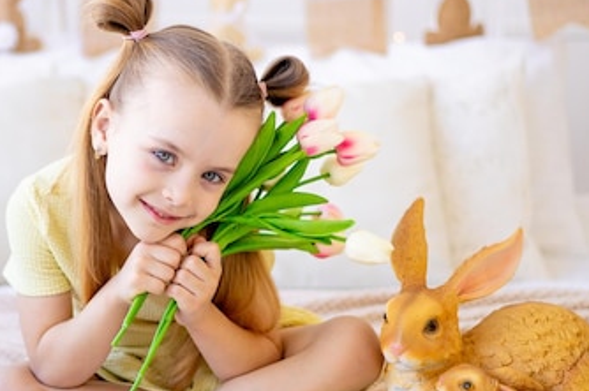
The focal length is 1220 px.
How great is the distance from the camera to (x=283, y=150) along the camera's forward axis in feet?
4.32

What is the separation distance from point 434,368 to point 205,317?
25 cm

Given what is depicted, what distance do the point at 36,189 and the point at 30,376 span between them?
0.71 feet

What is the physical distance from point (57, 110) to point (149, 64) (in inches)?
36.9

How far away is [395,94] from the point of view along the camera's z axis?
2.16 meters

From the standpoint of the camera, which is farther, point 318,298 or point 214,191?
point 318,298

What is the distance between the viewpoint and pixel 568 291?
1920 millimetres

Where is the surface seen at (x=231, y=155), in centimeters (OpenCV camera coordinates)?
(-6, -4, 122)

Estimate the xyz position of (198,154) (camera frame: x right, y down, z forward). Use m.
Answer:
(-0.09, -0.04, 1.20)

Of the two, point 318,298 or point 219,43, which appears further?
point 318,298

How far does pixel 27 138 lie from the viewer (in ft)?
6.84

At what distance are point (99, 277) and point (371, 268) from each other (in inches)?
31.2

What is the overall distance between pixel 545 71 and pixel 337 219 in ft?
4.07

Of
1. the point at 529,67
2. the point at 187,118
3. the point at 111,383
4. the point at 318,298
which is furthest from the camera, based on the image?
the point at 529,67

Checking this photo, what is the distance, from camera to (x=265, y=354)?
4.68 feet

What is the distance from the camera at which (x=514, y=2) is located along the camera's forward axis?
2952mm

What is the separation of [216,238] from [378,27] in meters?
1.25

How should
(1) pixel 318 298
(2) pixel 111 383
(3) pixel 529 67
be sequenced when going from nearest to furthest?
(2) pixel 111 383 < (1) pixel 318 298 < (3) pixel 529 67

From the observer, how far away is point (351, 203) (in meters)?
2.07

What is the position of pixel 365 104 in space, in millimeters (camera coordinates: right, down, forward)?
(124, -158, 2135)

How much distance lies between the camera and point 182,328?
1467 mm

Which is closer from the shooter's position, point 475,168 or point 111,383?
point 111,383

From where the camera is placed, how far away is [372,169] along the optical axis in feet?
6.86
